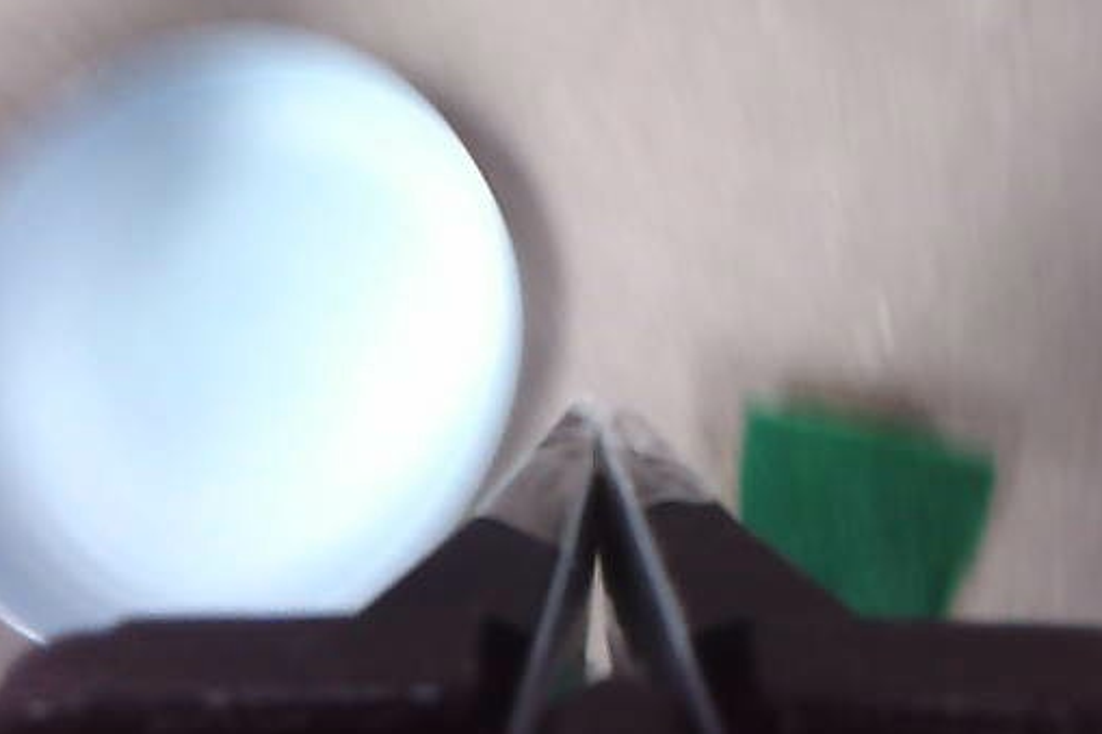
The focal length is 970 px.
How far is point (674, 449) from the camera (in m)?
0.305
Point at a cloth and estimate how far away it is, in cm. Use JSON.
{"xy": [864, 503], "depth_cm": 25.7}
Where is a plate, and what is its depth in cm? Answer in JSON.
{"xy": [213, 328], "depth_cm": 33.4}
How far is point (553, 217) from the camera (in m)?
0.338
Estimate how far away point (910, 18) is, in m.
0.346
